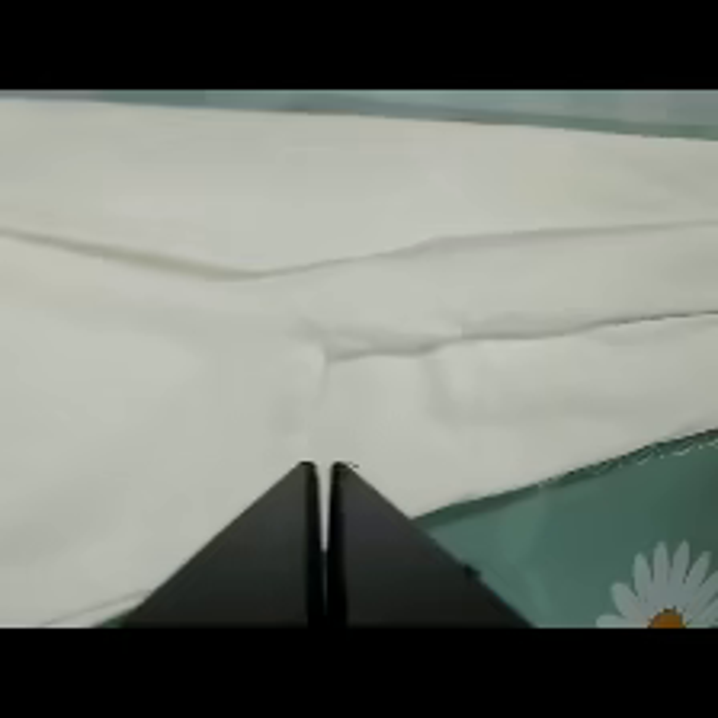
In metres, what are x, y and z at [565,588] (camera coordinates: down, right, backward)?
(0.117, 0.125, -0.417)

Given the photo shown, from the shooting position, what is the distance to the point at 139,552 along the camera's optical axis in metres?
0.30

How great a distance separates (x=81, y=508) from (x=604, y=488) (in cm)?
28.1

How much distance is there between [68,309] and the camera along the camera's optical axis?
0.28m

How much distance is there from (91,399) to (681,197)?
1.128 feet

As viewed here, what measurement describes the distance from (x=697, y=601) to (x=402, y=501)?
235mm

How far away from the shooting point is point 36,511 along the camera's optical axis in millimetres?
278

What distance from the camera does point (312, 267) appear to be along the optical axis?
32.7 cm

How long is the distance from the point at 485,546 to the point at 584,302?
13.8 cm

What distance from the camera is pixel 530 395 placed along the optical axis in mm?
393

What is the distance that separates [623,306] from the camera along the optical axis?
421 mm

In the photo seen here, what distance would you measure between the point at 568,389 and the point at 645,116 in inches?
6.15

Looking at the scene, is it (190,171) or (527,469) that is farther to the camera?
(527,469)

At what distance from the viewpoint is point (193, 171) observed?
300 millimetres

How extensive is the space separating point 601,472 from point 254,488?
208 millimetres

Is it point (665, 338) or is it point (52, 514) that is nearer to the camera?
point (52, 514)

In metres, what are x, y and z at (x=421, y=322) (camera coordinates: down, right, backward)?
(-0.023, 0.040, -0.356)

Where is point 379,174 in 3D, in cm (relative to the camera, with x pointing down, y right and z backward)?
(-8.7, 2.0, -34.1)

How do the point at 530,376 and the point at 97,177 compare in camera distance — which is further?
the point at 530,376

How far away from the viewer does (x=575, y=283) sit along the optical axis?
0.40 metres

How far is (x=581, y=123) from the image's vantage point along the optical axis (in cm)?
39.7
